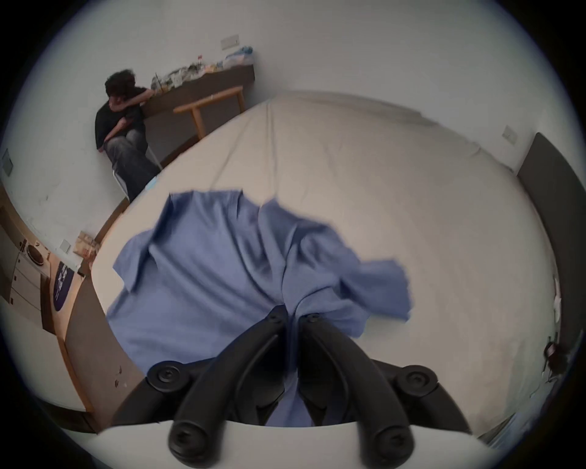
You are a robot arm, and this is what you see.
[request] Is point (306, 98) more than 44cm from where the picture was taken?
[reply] Yes.
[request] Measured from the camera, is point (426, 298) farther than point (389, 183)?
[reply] No.
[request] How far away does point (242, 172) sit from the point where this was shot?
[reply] About 43.8cm.
